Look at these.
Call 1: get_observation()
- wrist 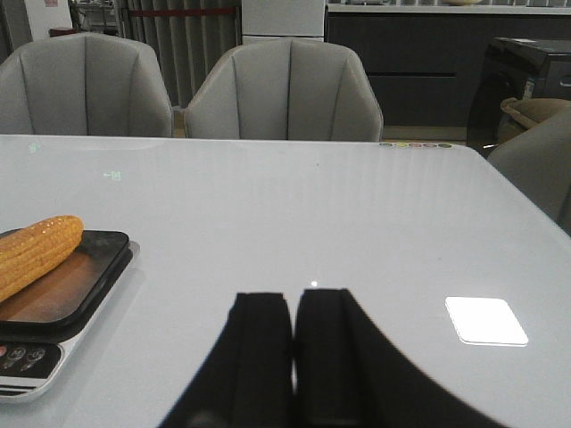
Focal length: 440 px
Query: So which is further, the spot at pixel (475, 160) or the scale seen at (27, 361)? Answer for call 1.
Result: spot at pixel (475, 160)
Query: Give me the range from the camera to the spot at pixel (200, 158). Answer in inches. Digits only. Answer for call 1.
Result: 31.2
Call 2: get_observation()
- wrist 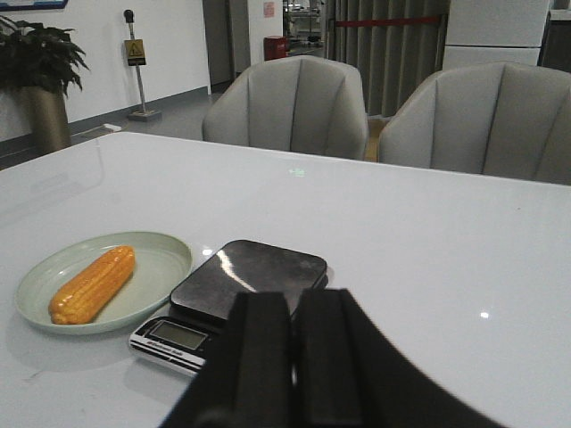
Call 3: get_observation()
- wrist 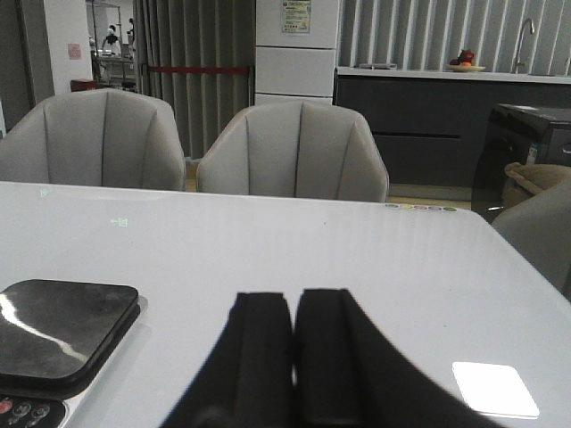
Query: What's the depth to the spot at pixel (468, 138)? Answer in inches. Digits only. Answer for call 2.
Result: 43.4
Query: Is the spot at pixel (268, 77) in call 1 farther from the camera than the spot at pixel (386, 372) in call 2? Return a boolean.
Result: true
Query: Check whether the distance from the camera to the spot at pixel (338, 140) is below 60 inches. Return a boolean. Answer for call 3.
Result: true
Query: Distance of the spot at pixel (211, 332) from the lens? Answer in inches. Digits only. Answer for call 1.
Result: 15.1
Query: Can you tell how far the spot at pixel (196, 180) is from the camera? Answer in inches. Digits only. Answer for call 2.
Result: 34.4
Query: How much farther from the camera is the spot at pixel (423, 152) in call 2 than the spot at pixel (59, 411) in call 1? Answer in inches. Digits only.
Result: 32.2
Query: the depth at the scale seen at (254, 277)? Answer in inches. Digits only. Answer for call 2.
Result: 19.2
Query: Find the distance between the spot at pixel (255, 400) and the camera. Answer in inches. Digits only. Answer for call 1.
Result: 2.8
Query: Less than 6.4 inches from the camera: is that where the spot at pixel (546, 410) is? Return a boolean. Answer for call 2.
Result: false
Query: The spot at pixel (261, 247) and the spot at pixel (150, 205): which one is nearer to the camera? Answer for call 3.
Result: spot at pixel (261, 247)
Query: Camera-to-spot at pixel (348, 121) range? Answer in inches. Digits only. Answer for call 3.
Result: 44.5
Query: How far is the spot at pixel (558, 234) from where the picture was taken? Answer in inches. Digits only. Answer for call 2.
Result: 25.3
